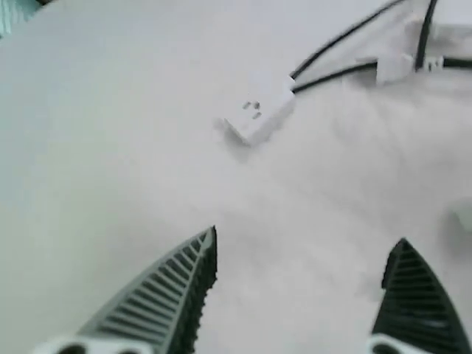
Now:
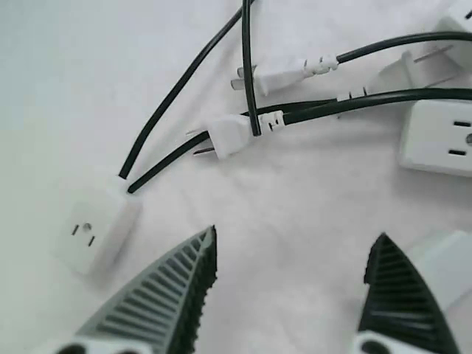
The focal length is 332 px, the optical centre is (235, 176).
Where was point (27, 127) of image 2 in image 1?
[217, 29]
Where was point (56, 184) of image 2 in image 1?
[228, 75]
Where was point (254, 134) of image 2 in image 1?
[416, 68]
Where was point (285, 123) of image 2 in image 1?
[444, 66]
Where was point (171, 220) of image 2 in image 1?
[316, 122]
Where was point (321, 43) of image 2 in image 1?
out of view
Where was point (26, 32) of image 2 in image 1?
out of view
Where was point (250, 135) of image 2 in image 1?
[411, 69]
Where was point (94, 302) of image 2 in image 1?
[231, 167]
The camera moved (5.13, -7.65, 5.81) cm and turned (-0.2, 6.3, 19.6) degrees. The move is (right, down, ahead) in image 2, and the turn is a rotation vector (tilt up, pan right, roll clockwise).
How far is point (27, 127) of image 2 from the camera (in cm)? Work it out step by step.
Match in image 1: (217, 29)
Lens distortion: small
Without the rotation = (217, 29) rotated by (0.2, -6.3, -19.6) degrees = (131, 46)
Parallax in x = 131 - 27 = 104 px
Pixels from centre = 131 - 235 = -104 px
Depth = (focal length * move right - pixels from centre * move ahead) / parallax = (332 * 5.13 - (-104) * 5.81) / 104 = (1703.16 - (-604.24)) / 104 = 2307.4 / 104 = 22.2 cm
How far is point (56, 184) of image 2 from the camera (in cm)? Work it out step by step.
Match in image 1: (228, 75)
Lens distortion: small
Without the rotation = (228, 75) rotated by (0.2, -6.3, -19.6) degrees = (158, 87)
Parallax in x = 158 - 56 = 102 px
Pixels from centre = 158 - 235 = -77 px
Depth = (focal length * move right - pixels from centre * move ahead) / parallax = (332 * 5.13 - (-77) * 5.81) / 102 = (1703.16 - (-447.37)) / 102 = 2150.53 / 102 = 21.1 cm
